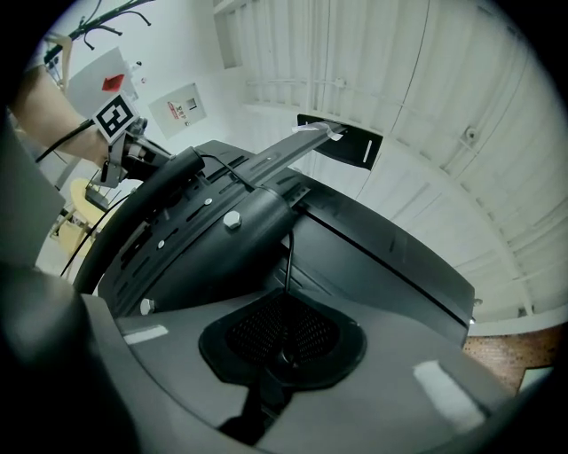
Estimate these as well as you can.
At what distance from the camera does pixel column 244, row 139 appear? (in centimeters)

208.1cm.

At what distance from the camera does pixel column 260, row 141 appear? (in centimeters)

225.2cm.

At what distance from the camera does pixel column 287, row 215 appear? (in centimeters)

11.0cm.

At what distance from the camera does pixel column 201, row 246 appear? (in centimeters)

8.7cm.

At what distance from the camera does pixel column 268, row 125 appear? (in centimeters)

184.5cm.

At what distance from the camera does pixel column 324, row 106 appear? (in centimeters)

113.7cm.

